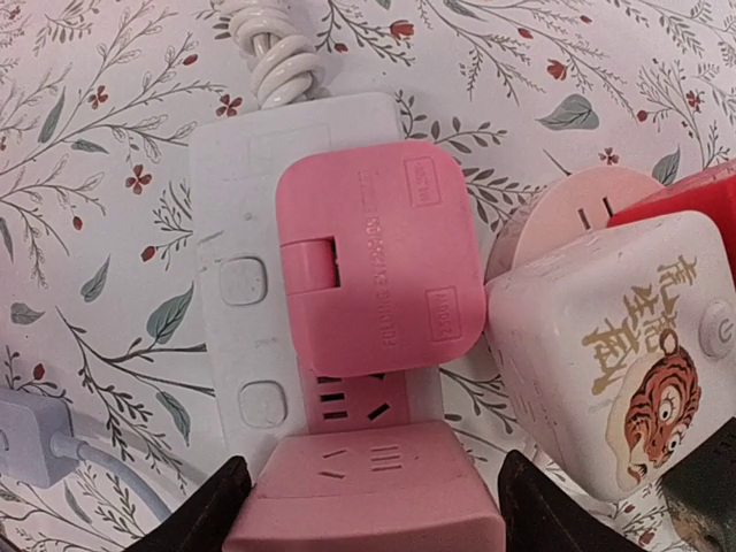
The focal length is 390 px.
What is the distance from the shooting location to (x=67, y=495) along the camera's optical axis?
0.497ft

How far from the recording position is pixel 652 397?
0.216ft

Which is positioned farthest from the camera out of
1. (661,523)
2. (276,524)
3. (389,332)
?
(661,523)

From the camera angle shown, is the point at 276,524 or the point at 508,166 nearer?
the point at 276,524

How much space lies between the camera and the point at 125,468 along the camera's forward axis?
0.152m

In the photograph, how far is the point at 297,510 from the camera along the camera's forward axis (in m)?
0.074

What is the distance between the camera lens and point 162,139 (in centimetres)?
15.9

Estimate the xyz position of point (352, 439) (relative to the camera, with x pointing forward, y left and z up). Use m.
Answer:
(0.113, 0.005, -0.051)

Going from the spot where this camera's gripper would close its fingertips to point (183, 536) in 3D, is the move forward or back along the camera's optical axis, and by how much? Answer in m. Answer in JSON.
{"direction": "back", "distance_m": 0.038}

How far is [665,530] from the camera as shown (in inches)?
5.82

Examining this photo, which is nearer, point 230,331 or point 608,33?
point 230,331

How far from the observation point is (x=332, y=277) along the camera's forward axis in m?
0.110

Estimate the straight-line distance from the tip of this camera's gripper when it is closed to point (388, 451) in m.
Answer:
0.011

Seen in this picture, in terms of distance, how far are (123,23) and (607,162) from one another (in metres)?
0.269

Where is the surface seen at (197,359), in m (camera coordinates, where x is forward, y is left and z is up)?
(0.154, 0.074, -0.036)

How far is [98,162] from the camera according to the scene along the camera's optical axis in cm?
15.9

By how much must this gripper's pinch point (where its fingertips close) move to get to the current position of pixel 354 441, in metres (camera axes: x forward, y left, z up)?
(0.020, 0.006, 0.002)

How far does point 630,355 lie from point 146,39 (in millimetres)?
244

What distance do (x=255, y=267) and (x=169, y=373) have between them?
75mm

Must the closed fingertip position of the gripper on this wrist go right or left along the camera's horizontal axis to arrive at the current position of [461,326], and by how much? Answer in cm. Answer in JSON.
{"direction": "right", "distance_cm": 2.4}

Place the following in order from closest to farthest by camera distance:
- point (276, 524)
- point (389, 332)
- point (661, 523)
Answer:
point (276, 524) < point (389, 332) < point (661, 523)

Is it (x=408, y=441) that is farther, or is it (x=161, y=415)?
(x=161, y=415)

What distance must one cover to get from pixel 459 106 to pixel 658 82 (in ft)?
0.411

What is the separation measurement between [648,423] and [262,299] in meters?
0.114

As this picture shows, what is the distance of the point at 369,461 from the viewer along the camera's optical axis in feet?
0.317

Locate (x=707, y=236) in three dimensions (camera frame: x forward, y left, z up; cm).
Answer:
(6.7, -7.8, 0.9)

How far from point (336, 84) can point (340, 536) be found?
0.539ft
